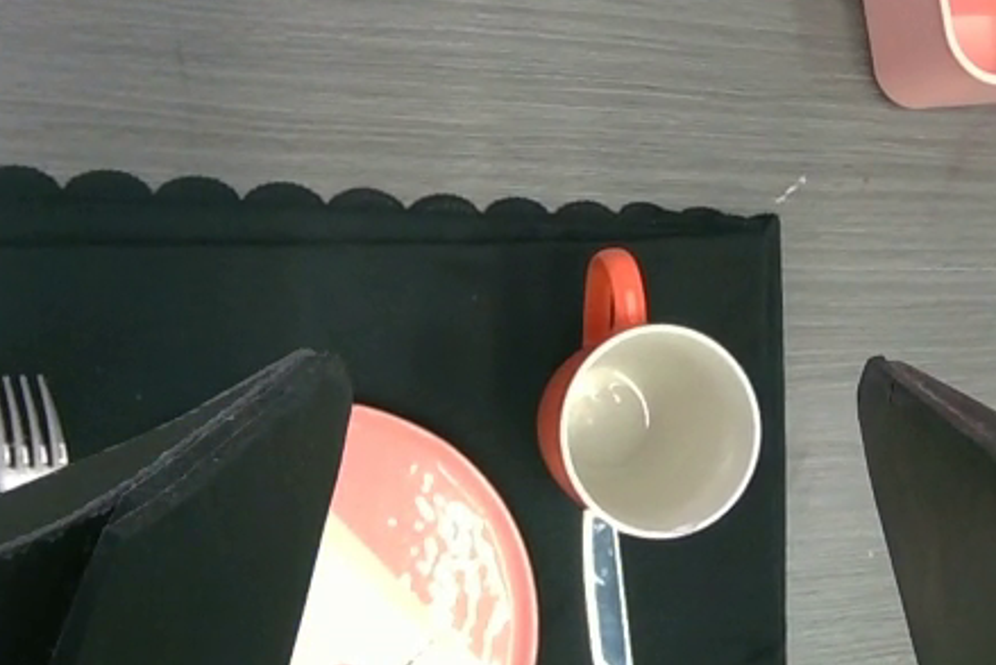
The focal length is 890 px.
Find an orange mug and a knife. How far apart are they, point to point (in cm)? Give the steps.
Orange mug: pixel (652, 414), depth ≈ 43.6 cm
Knife: pixel (606, 609), depth ≈ 43.4 cm
Difference in the image plane ≈ 9.8 cm
Depth difference = 43.6 - 43.4 = 0.2 cm
Distance = √(difference in the image plane² + depth difference²) = √(9.8² + 0.2²) = 9.8 cm
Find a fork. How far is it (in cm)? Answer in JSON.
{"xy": [32, 450], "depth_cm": 37.3}
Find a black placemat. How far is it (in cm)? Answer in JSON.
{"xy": [144, 300], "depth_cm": 39.4}
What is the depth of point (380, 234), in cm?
42.7
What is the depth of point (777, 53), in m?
0.502
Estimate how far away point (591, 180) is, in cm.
46.4
